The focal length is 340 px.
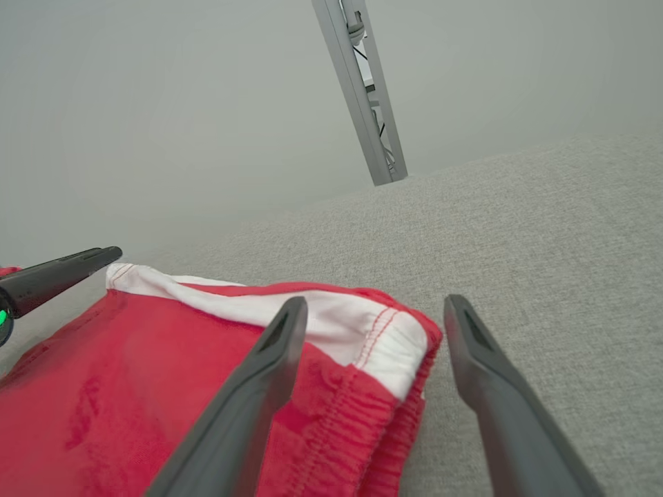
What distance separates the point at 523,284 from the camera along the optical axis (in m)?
0.16

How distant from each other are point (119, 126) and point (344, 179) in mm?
401

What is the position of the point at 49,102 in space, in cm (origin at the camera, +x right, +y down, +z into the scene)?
(-48.2, -25.0, 61.5)

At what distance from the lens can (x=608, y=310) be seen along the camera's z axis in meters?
0.13

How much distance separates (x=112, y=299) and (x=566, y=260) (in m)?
0.34

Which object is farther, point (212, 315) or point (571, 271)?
point (212, 315)

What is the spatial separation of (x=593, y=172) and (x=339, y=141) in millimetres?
413

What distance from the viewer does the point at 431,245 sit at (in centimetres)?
21.0

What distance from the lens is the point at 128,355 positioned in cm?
21.1

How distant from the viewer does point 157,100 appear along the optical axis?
0.58 meters

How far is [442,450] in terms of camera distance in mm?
113

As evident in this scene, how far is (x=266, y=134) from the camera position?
58.7 centimetres

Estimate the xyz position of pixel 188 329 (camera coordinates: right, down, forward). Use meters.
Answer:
(-0.085, 0.049, 0.214)

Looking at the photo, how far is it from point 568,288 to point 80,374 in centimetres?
27.9

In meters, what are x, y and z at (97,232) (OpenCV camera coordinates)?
(-0.499, -0.035, 0.775)

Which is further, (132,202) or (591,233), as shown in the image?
(132,202)

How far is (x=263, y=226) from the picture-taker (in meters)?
0.34

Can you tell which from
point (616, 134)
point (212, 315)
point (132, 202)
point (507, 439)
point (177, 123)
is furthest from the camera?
point (132, 202)

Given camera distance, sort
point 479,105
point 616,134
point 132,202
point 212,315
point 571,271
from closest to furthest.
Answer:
1. point 571,271
2. point 212,315
3. point 616,134
4. point 479,105
5. point 132,202

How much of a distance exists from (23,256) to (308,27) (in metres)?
0.85

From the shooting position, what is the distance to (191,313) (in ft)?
0.75

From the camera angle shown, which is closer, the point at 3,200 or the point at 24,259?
the point at 3,200

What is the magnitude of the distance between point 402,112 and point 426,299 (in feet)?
1.46
